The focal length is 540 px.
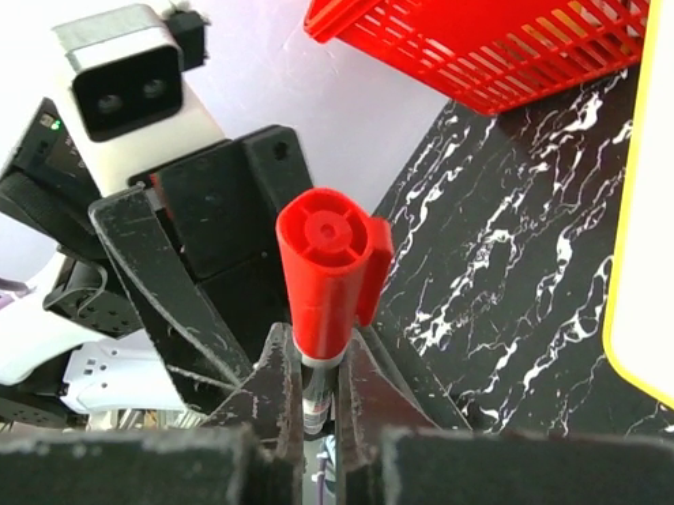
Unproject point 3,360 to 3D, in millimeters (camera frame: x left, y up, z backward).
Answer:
(284, -91, -443)

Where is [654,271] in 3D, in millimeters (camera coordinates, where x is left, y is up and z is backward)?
(-195, -12, -328)

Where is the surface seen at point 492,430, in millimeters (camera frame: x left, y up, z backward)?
(-135, -155, -458)

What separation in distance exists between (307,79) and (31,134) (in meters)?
0.49

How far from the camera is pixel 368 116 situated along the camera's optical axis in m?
0.74

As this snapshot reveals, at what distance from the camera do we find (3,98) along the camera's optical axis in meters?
0.60

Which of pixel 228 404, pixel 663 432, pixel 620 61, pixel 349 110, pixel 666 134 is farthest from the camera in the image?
pixel 349 110

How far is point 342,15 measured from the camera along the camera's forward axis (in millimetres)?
490

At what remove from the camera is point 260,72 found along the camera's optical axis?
0.68 metres

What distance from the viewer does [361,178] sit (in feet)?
2.58

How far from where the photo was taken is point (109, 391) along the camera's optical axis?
504 millimetres

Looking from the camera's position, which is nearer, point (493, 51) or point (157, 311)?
point (157, 311)

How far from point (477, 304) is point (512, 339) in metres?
0.06

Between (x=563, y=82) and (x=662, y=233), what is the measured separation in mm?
265

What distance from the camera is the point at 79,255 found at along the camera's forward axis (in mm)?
307

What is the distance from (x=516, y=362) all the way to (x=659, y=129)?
230mm

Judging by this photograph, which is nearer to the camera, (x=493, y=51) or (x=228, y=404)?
(x=228, y=404)

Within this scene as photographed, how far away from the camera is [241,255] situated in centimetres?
22.2

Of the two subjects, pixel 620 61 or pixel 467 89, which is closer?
pixel 620 61

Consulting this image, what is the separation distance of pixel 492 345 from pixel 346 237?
1.452 ft

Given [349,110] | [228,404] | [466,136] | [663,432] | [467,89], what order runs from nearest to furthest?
[228,404] → [663,432] → [467,89] → [466,136] → [349,110]

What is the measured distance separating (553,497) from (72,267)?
0.38m

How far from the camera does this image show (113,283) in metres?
0.33
